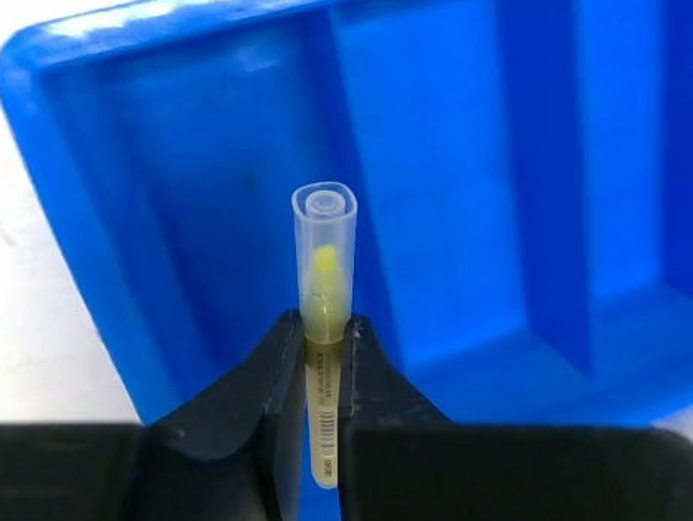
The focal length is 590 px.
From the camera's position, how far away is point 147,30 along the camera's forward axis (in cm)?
14.4

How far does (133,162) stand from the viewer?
0.741 feet

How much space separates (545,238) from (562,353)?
0.058m

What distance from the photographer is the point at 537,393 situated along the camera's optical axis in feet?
0.858

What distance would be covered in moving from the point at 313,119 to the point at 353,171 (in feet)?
0.092

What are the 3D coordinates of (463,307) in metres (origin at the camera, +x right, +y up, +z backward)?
(0.059, -0.023, -0.293)

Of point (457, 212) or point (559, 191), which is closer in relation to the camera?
point (559, 191)

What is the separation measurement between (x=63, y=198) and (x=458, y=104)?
0.165 meters

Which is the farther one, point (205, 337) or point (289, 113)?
point (205, 337)

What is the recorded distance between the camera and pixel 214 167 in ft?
0.776

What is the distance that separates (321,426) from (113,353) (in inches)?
2.66

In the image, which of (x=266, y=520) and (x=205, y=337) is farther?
(x=205, y=337)

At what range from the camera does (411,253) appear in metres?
0.274

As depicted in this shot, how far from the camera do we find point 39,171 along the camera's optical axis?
15.2 cm

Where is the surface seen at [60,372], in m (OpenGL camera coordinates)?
(-0.127, -0.050, -0.258)

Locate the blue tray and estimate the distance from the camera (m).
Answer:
(48, 152), 0.152 m

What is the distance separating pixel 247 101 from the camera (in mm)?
230

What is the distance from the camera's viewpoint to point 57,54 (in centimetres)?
14.2
